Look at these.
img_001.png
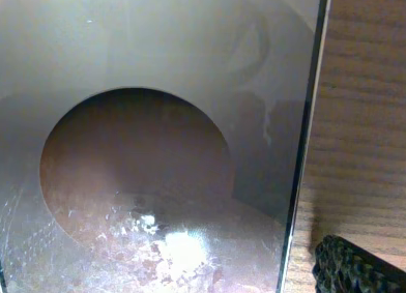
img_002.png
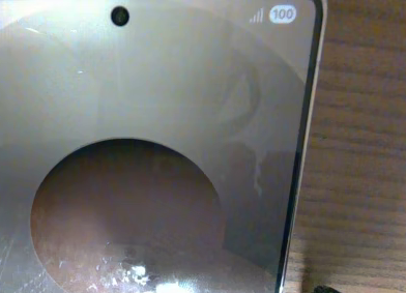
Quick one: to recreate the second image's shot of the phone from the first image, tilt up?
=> yes
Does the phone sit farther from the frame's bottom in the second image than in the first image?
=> no
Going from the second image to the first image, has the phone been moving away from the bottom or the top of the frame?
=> the bottom
